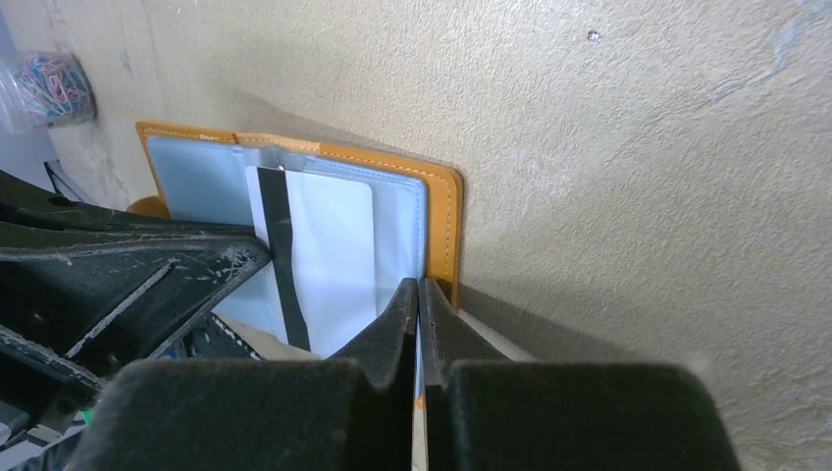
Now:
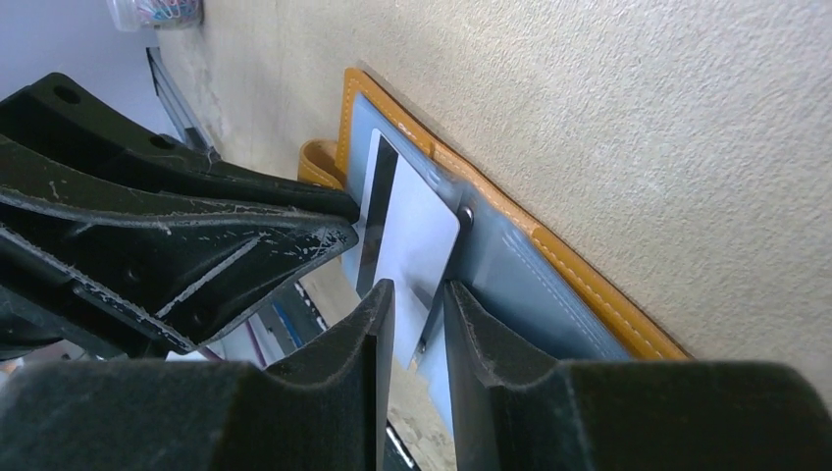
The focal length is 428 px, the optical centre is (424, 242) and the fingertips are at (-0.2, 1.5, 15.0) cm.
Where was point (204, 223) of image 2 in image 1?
[107, 251]
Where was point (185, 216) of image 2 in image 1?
[87, 246]
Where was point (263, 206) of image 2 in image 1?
[170, 233]
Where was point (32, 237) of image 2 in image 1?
out of view
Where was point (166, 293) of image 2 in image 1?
[76, 332]
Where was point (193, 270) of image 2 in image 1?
[104, 305]
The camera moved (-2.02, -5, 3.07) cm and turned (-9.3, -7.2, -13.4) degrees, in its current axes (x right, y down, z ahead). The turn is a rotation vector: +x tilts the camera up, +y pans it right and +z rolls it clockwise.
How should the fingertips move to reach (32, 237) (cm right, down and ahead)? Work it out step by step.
Same point in image 1: out of view, so can't triangulate
Depth by eye ≈ 13.1 cm
Right of the camera ≈ -12.2 cm
Down from the camera ≈ -0.2 cm
Offset = (right, down, depth) - fingertips = (-12.2, -0.2, 13.1) - (-0.2, 1.5, 15.0) = (-12.0, -1.7, -1.9) cm
Would the fingertips close on that exact spot? no
